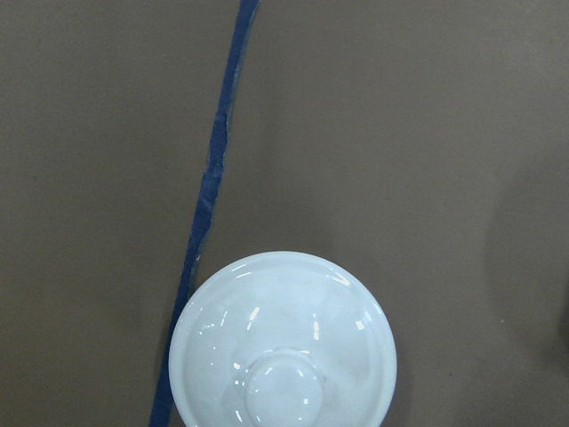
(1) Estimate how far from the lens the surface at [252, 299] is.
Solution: Approximately 7.6 inches.
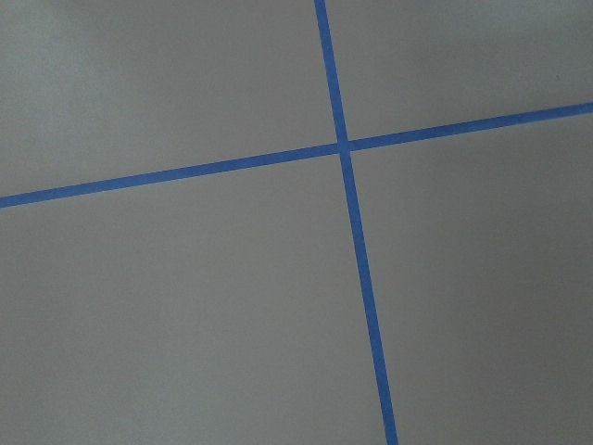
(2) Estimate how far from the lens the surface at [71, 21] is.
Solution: Approximately 16.3 inches.
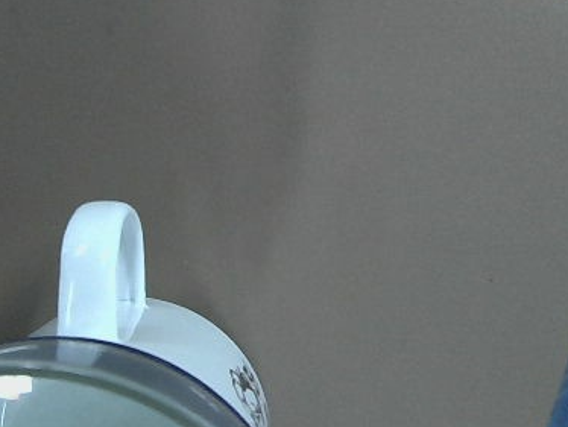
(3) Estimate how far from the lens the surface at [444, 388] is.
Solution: Approximately 10.2 inches.
